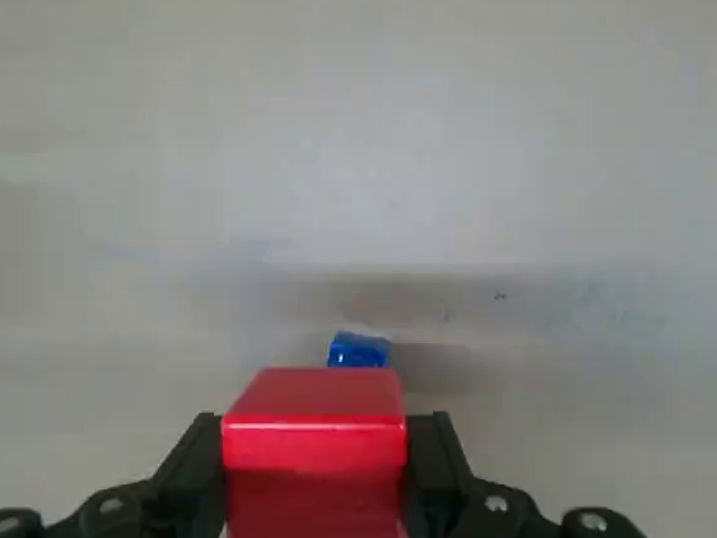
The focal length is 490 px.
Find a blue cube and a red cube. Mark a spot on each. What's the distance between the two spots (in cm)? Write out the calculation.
Blue cube: at (357, 349), depth ≈ 26.9 cm
Red cube: at (315, 462), depth ≈ 12.4 cm
Difference in the image plane ≈ 1.3 cm
Depth difference = 26.9 - 12.4 = 14.5 cm
Total distance = √(difference in the image plane² + depth difference²) = √(1.3² + 14.5²) = 14.6 cm
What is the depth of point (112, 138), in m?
0.302
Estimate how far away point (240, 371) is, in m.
0.307
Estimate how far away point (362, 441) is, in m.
0.122
